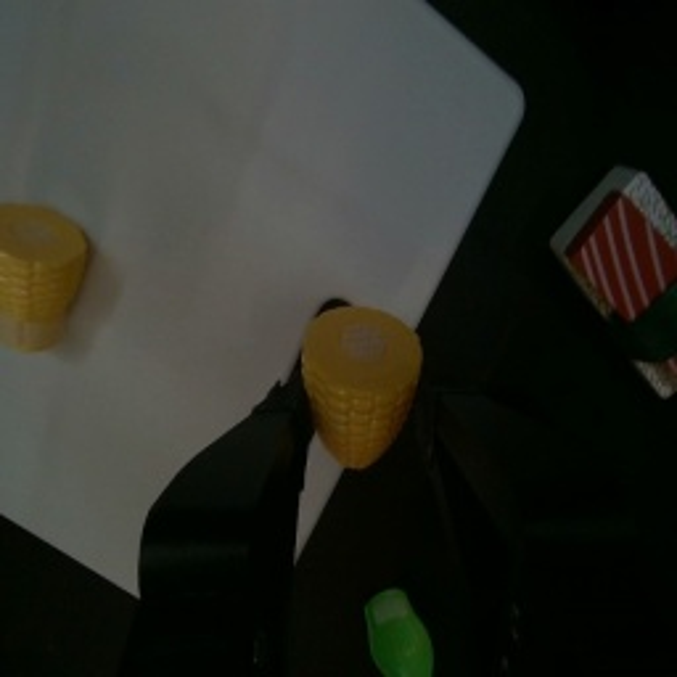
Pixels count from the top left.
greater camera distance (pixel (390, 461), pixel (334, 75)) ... Pixel (390, 461)
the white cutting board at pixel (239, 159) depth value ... 18 centimeters
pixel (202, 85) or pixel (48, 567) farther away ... Pixel (48, 567)
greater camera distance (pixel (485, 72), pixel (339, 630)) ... Pixel (339, 630)
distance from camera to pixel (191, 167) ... 18 centimeters
